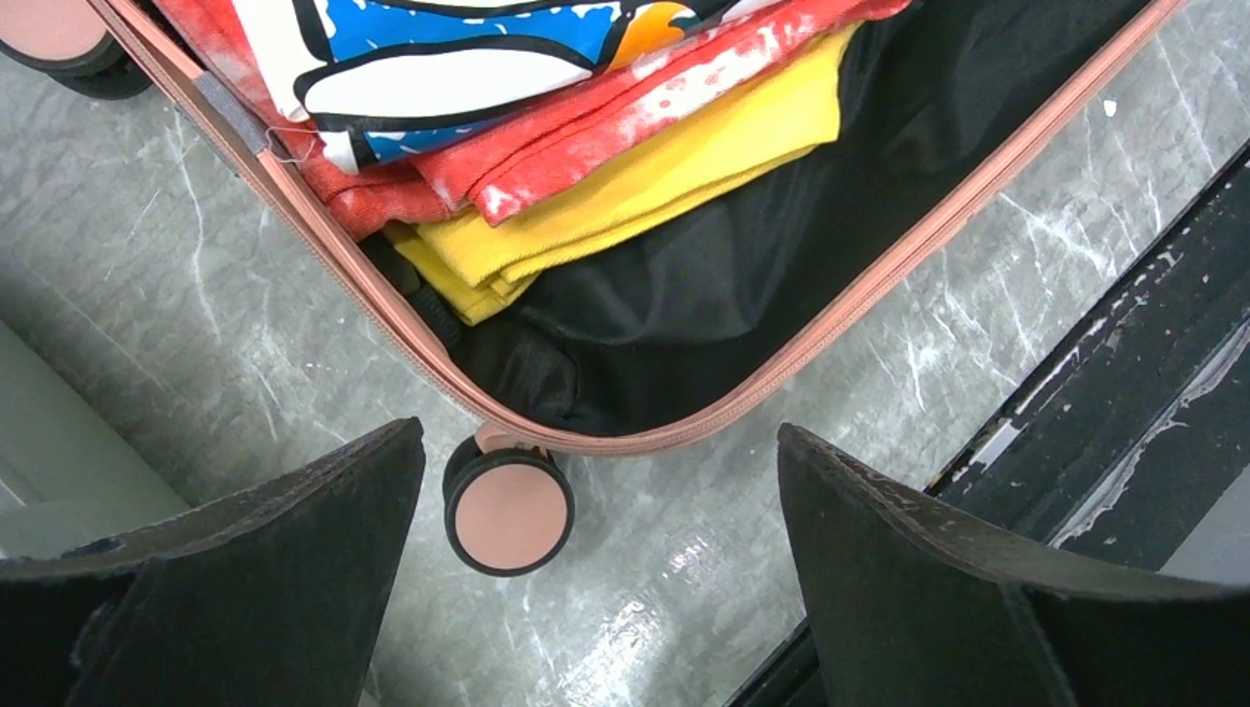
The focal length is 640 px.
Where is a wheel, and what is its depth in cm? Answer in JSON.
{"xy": [506, 485], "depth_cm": 26.4}
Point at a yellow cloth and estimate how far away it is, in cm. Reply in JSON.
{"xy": [761, 125], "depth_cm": 28.1}
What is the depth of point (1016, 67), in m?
0.281
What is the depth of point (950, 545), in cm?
7.9
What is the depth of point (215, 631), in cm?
7.4
